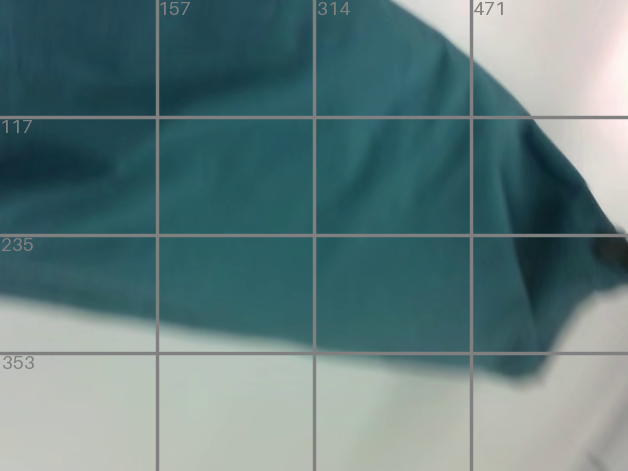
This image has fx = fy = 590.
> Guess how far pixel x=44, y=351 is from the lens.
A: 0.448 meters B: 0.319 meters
B
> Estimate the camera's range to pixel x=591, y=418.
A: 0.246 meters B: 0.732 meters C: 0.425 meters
B
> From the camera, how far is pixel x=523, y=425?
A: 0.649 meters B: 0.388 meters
A
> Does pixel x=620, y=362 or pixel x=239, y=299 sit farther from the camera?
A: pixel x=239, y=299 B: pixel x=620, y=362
B
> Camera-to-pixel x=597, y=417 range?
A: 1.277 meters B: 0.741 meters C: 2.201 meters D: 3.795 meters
B
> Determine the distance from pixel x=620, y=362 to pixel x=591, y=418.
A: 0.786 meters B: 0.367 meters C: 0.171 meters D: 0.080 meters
D
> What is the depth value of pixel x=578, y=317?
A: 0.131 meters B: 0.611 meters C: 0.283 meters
B
